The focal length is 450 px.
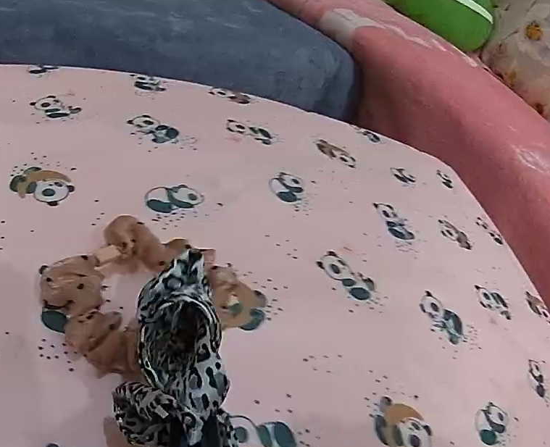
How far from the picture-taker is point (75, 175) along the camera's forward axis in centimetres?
22.4

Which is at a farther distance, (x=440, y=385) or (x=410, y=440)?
(x=440, y=385)

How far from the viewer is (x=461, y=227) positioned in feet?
1.203

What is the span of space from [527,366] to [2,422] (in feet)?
1.019

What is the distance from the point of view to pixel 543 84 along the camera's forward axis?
3.393 feet

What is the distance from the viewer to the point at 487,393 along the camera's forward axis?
0.228 meters

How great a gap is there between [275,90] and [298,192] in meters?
0.385

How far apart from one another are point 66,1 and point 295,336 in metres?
0.485

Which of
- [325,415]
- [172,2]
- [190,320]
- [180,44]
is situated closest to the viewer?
[190,320]

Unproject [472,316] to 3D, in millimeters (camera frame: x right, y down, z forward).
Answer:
(135, 56, 275)

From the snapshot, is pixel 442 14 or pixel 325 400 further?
pixel 442 14

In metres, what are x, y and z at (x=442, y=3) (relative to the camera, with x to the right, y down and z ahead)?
(0.473, -0.615, 1.058)

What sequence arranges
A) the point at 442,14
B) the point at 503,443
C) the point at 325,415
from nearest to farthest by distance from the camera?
the point at 325,415, the point at 503,443, the point at 442,14

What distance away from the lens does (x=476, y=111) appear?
22.73 inches

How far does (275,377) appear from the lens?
7.05 inches

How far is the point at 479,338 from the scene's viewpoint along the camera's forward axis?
26.1 cm

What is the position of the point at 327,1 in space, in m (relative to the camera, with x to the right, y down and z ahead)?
(0.114, -0.421, 0.768)

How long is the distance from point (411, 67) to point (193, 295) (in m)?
0.630

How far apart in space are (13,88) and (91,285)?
21.0 cm

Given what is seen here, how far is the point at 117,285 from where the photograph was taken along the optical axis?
181 millimetres

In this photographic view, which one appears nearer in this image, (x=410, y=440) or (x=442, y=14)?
(x=410, y=440)

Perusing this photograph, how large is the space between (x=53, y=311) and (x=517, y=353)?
289 millimetres

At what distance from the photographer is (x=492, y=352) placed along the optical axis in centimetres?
25.8
